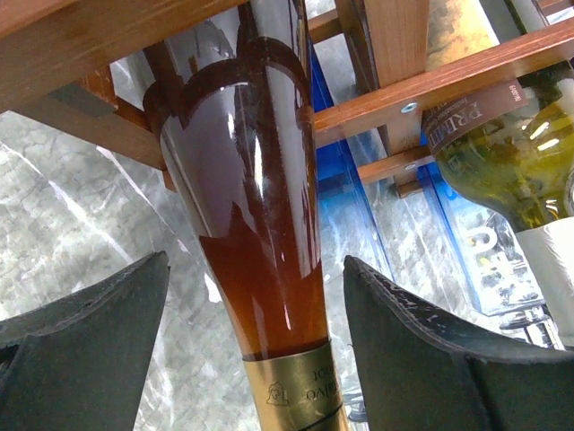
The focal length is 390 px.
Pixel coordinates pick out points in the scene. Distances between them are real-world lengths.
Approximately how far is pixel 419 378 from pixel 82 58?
0.324 feet

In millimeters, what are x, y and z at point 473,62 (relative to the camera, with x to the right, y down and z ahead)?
(75, -61, 158)

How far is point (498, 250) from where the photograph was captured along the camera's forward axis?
0.961 feet

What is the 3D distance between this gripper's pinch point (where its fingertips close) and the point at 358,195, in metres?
0.086

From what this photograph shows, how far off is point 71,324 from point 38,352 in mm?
14

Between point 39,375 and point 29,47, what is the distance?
0.067m

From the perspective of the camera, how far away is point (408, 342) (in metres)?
0.078

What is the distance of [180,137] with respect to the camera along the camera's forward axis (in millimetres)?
124

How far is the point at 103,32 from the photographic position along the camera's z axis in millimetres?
82

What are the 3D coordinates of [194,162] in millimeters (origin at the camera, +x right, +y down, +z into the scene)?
(-30, -17, 123)

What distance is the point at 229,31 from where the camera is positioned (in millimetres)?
122

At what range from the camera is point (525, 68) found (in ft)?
0.545

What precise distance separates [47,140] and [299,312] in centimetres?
21.0

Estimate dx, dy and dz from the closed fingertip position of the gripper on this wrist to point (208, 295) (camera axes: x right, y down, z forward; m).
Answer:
(-0.040, 0.035, 0.108)

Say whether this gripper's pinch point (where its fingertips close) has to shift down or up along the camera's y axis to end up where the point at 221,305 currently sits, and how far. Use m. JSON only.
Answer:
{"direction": "down", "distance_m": 0.042}

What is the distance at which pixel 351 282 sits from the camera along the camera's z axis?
13.2cm

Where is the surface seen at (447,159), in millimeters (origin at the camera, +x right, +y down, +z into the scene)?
(85, -30, 208)

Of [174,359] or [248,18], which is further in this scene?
[174,359]

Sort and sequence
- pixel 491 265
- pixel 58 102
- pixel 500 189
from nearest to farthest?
pixel 58 102 → pixel 500 189 → pixel 491 265

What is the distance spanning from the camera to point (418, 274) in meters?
0.357

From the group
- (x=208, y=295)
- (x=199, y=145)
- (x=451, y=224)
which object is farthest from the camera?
(x=451, y=224)

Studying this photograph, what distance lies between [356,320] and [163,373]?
15.4 centimetres

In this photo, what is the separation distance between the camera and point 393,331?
0.287 feet

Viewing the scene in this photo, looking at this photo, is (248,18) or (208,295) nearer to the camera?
(248,18)

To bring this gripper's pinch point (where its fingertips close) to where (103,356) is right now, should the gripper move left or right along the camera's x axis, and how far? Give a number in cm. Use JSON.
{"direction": "left", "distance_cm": 3.1}

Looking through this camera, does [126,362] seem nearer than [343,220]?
Yes

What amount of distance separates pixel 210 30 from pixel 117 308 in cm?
8.8
